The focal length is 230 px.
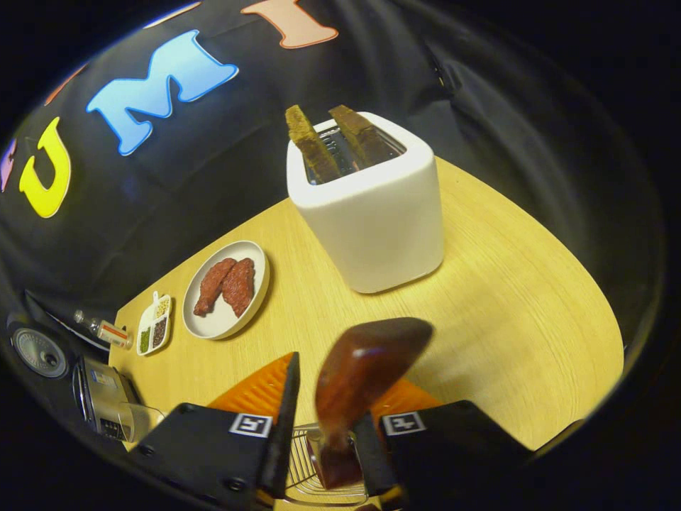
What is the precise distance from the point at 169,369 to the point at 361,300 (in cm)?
39.5

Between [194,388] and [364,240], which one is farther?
[194,388]

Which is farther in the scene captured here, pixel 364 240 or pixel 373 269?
pixel 373 269

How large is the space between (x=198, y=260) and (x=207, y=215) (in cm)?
14.4

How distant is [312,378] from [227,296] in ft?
0.667

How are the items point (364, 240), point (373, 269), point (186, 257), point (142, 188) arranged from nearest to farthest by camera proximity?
point (364, 240)
point (373, 269)
point (142, 188)
point (186, 257)

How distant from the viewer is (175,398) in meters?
0.243

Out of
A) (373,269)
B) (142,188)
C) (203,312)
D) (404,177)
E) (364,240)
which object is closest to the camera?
(404,177)

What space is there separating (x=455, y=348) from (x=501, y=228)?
0.187 m

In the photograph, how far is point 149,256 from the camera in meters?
0.524

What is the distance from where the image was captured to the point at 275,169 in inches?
20.99

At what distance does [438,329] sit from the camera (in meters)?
0.211

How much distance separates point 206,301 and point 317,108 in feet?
1.854

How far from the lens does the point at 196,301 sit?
0.365 meters

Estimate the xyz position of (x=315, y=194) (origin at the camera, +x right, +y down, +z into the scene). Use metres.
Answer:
(-0.017, -0.050, 0.158)

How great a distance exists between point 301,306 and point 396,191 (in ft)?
0.708

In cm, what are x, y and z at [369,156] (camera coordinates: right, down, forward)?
(2.3, -8.6, 16.0)

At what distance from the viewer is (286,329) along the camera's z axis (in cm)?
28.0

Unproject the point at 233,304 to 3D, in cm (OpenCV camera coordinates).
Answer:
(-16.3, 8.5, 31.4)

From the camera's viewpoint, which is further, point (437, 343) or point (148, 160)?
point (148, 160)

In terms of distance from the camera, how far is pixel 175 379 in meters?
0.273

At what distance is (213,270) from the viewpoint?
39.6 cm

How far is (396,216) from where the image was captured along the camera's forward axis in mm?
169
